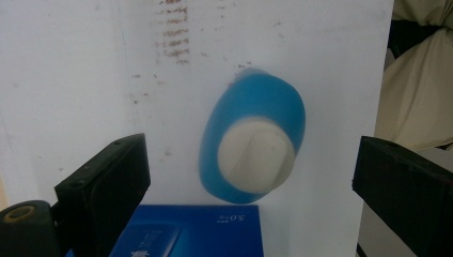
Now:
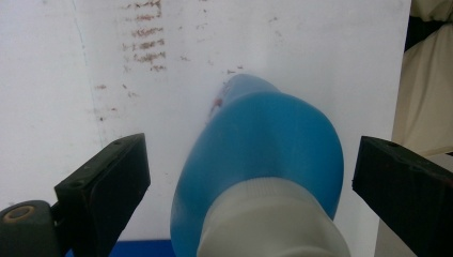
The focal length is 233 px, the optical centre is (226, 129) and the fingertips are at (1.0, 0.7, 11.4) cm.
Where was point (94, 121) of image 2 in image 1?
[129, 104]
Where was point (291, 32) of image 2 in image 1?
[291, 35]
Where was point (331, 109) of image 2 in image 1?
[324, 100]
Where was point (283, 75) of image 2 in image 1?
[285, 69]
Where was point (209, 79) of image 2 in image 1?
[224, 72]
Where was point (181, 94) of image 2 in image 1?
[200, 84]
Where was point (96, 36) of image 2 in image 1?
[135, 35]
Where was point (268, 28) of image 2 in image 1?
[273, 31]
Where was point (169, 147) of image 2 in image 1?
[188, 127]
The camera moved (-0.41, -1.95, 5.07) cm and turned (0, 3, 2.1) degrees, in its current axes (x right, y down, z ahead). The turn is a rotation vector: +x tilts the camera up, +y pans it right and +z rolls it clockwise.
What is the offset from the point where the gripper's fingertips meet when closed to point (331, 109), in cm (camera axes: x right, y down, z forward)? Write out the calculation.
In image 1: (324, 100)
Lens distortion: small
Corrected for the turn = (324, 100) rotated by (0, -3, -2.1) degrees = (309, 97)
Disparity in x = 309 - 331 = -22 px
Pixels from centre = 309 - 226 = 83 px
Depth = (focal length * move right - pixels from centre * move ahead) / disparity = (233 * (-0.41) - 83 * 5.07) / (-22) = (-95.53 - 420.81) / (-22) = -516.34 / (-22) = 23.5 cm
Right of the camera = (x - centre x) * depth / focal length = (331 - 226) * 23.5 / 233 = 10.6 cm
Down from the camera = (y - centre y) * depth / focal length = (109 - 129) * 23.5 / 233 = -2.0 cm
Offset = (right, down, depth) - fingertips = (10.6, -2.0, 23.5) - (1.0, 0.7, 11.4) = (9.6, -2.7, 12.1) cm
Between the fingers? no
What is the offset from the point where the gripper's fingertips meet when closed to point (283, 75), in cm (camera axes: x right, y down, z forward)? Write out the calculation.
In image 1: (285, 69)
Lens distortion: small
Corrected for the turn = (285, 69) rotated by (0, -3, -2.1) degrees = (270, 68)
Disparity in x = 270 - 283 = -13 px
Pixels from centre = 270 - 226 = 44 px
Depth = (focal length * move right - pixels from centre * move ahead) / disparity = (233 * (-0.41) - 44 * 5.07) / (-13) = (-95.53 - 223.08) / (-13) = -318.61 / (-13) = 24.5 cm
Right of the camera = (x - centre x) * depth / focal length = (283 - 226) * 24.5 / 233 = 6.0 cm
Down from the camera = (y - centre y) * depth / focal length = (75 - 129) * 24.5 / 233 = -5.7 cm
Offset = (right, down, depth) - fingertips = (6.0, -5.7, 24.5) - (1.0, 0.7, 11.4) = (5.0, -6.4, 13.1) cm
Between the fingers? no
